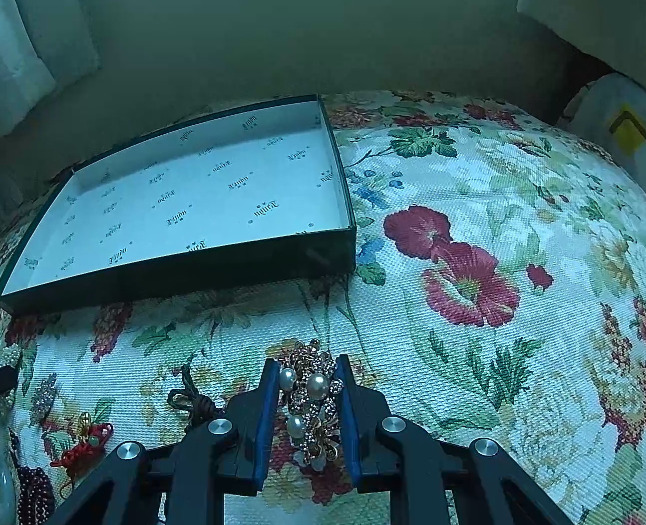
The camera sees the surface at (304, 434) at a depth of 4 in.
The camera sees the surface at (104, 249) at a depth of 9 in.
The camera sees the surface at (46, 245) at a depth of 10 in.
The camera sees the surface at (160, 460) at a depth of 2 in.
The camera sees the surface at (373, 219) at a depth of 8 in.
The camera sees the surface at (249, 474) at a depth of 2 in.
